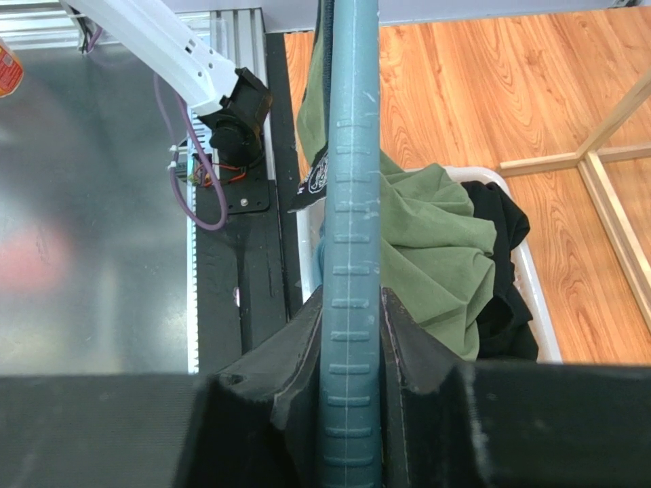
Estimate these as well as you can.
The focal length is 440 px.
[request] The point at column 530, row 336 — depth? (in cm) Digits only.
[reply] 46.6
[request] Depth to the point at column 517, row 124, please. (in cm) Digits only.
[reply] 69.2
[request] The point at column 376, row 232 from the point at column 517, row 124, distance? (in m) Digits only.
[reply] 0.685
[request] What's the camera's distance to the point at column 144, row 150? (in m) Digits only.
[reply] 0.684
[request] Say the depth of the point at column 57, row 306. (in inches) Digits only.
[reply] 23.5
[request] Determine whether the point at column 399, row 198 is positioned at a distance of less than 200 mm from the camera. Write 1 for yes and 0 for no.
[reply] 0
